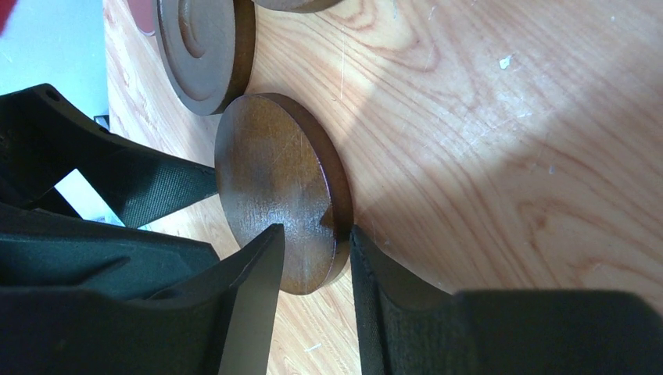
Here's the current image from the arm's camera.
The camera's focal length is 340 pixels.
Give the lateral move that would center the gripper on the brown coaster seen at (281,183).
Left by 16 millimetres.
